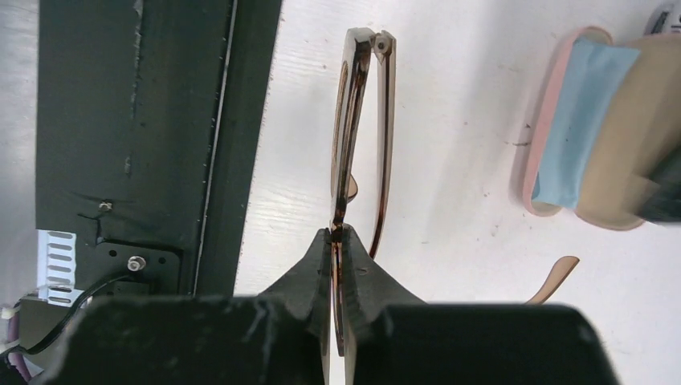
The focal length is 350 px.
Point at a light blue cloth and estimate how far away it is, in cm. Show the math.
Position in the image: (601, 62)
Endpoints: (562, 206), (607, 44)
Apparent span = √((607 - 562)² + (206 - 44)²) = 168 px
Actual span ≈ 13.9 cm
Depth = focal length × actual span / apparent span = 350 × 13.9 / 168 = 29.0 cm
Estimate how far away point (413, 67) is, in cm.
28.7
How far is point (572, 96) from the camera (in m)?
0.295
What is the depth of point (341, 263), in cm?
10.3
